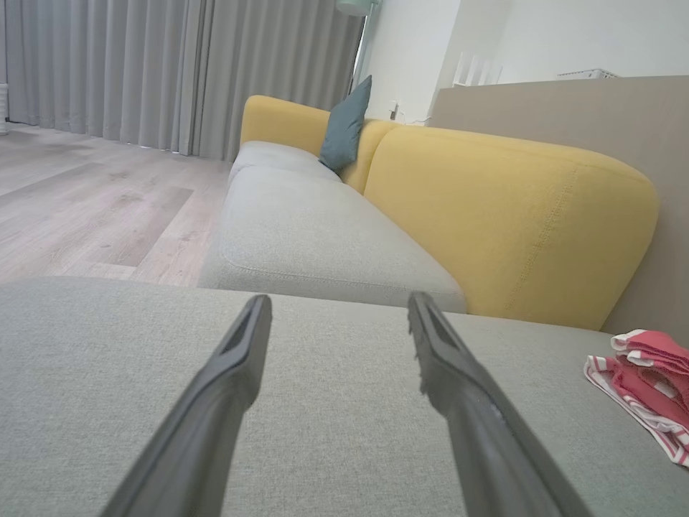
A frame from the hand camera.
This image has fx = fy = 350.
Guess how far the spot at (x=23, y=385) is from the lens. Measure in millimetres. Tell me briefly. Roughly 250mm.
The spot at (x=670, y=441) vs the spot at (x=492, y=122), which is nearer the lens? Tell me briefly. Going with the spot at (x=670, y=441).
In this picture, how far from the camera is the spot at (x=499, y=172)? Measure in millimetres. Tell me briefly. Somewhere near 826mm.
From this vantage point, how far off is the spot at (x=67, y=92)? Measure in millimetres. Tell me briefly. Close to 2998mm.
